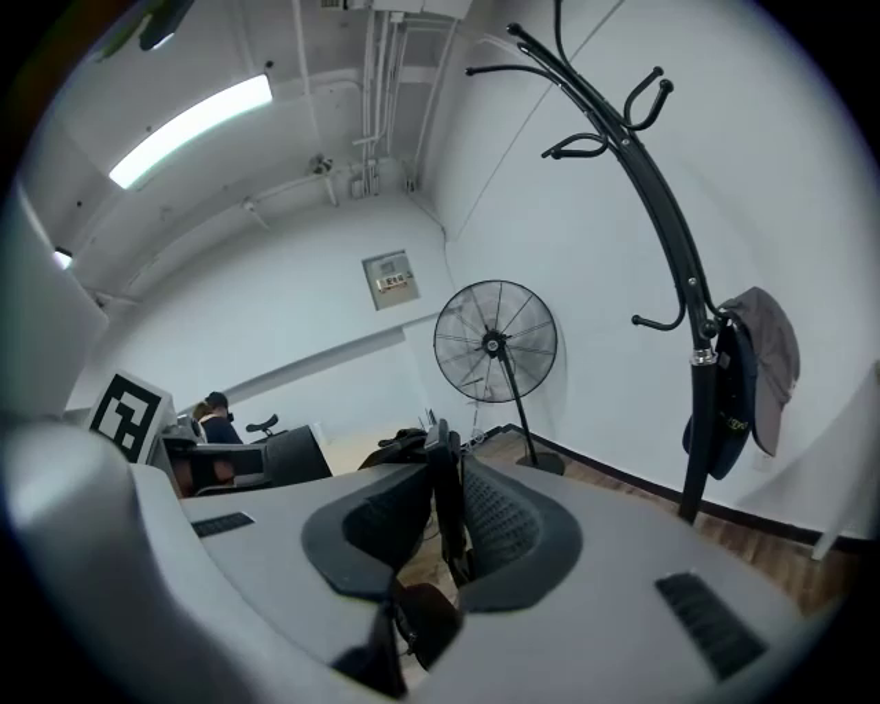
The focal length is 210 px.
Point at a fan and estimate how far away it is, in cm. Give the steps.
Position in the image: (497, 330)
Edge pixels: (450, 381), (546, 376)
Span in pixels = sqrt((546 - 450)^2 + (381 - 376)^2) = 96 px
Real span ≈ 70.6 cm
Distance = focal length * real span / span in pixels = 210 * 70.6 / 96 = 154.4 cm
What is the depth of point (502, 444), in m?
2.262
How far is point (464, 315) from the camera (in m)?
1.492
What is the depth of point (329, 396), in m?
2.099
